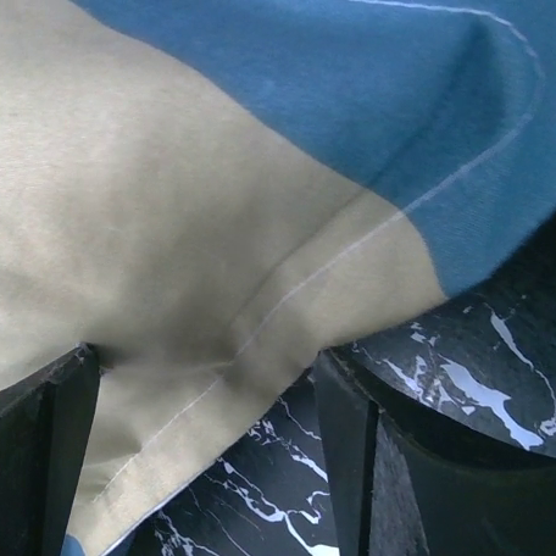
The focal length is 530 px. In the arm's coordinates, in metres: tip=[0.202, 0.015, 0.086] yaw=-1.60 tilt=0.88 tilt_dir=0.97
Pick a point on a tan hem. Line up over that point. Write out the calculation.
Tan hem: at (292, 320)
Spot straight below the gripper: (203, 360)
Offset right in the image ~ 0.022 m
Offset up in the image ~ 0.018 m
Image right, in the arm's axes = (cos(yaw), sin(yaw)) = (cos(-1.60), sin(-1.60)) = (-0.029, -1.000)
Image up, in the arm's axes = (-sin(yaw), cos(yaw)) = (1.000, -0.029)
Move = offset right * image right + offset up * image up = 0.022 * (-0.029, -1.000) + 0.018 * (1.000, -0.029) = (0.017, -0.023) m
Target = tip + move = (0.202, 0.015) + (0.017, -0.023) = (0.219, -0.008) m
Length of the move = sqrt(0.017**2 + (-0.023)**2) = 0.029 m
Lined up before moving (within 0.02 m)? 0.029 >= 0.02, so no
